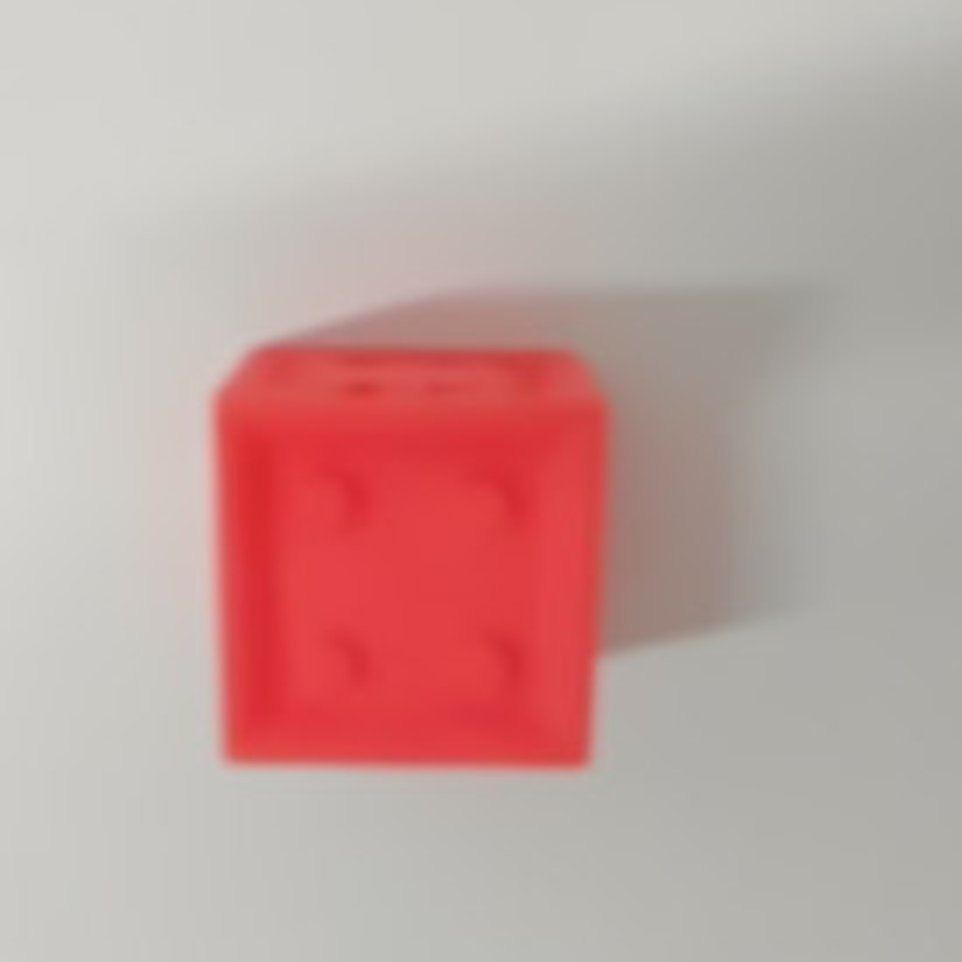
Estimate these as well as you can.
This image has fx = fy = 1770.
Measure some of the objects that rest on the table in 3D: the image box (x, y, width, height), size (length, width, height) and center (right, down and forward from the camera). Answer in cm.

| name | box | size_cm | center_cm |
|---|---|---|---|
| red plastic block | [217, 346, 392, 417] | [5.4, 5.3, 5.3] | [-1.0, 0.9, 27.0] |

